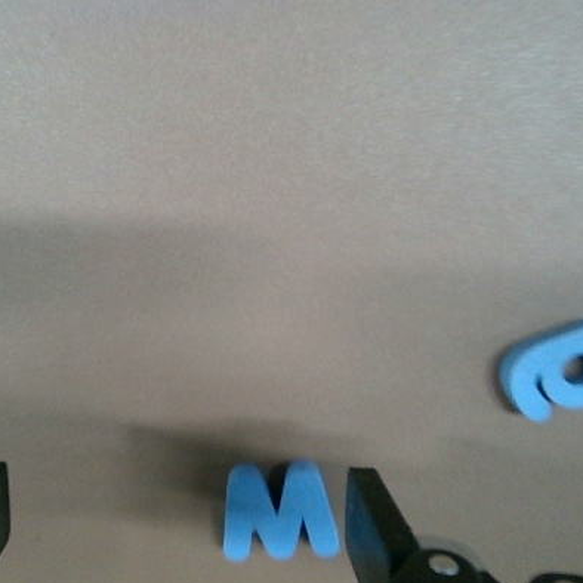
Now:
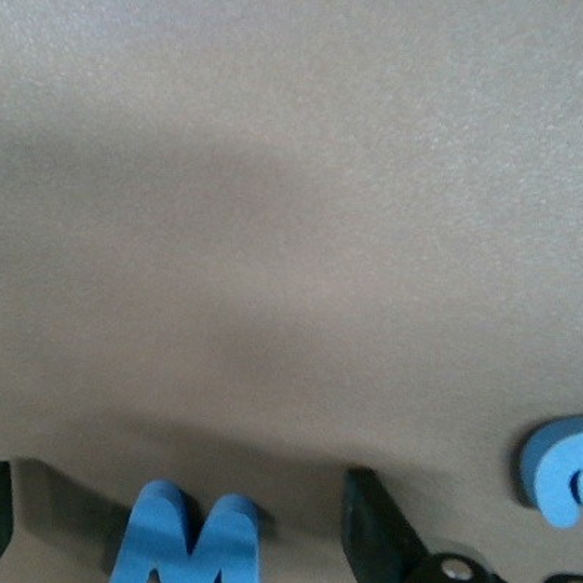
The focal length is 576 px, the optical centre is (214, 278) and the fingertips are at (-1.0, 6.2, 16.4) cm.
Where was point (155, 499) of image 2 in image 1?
[241, 478]
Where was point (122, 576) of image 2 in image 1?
[231, 542]
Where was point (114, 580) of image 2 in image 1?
[227, 547]
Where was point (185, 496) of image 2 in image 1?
[264, 469]
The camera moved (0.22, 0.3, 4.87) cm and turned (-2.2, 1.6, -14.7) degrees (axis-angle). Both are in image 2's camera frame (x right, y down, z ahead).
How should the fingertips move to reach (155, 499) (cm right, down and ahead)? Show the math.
In image 1: (241, 478)
Lens distortion: small
With the camera's turn undone = (241, 478) rotated by (2.2, -1.6, 14.7) degrees = (177, 452)
Shift in y = 452 - 499 = -47 px
Pixels from centre = 452 - 278 = 174 px
Depth = (focal length * move down - pixels from centre * move ahead) / shift = (576 * 0.3 - 174 * 4.87) / (-47) = (172.8 - 847.38) / (-47) = -674.58 / (-47) = 14.4 cm
Right of the camera = (x - centre x) * depth / focal length = (155 - 214) * 14.4 / 576 = -1.5 cm
Down from the camera = (y - centre y) * depth / focal length = (499 - 278) * 14.4 / 576 = 5.5 cm
From the fingertips = (right, down, depth) - fingertips = (-1.5, 5.5, 14.4) - (-1.0, 6.2, 16.4) = (-0.5, -0.7, -2.0) cm
Would the fingertips close on that exact spot? yes
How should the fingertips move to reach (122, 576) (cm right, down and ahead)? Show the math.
In image 1: (231, 542)
Lens distortion: small
With the camera's turn undone = (231, 542) rotated by (2.2, -1.6, 14.7) degrees = (151, 510)
Shift in y = 510 - 576 = -66 px
Pixels from centre = 510 - 278 = 232 px
Depth = (focal length * move down - pixels from centre * move ahead) / shift = (576 * 0.3 - 232 * 4.87) / (-66) = (172.8 - 1129.84) / (-66) = -957.04 / (-66) = 14.5 cm
Right of the camera = (x - centre x) * depth / focal length = (122 - 214) * 14.5 / 576 = -2.3 cm
Down from the camera = (y - centre y) * depth / focal length = (576 - 278) * 14.5 / 576 = 7.5 cm
From the fingertips = (right, down, depth) - fingertips = (-2.3, 7.5, 14.5) - (-1.0, 6.2, 16.4) = (-1.3, 1.3, -1.9) cm
Would the fingertips close on that exact spot? maybe
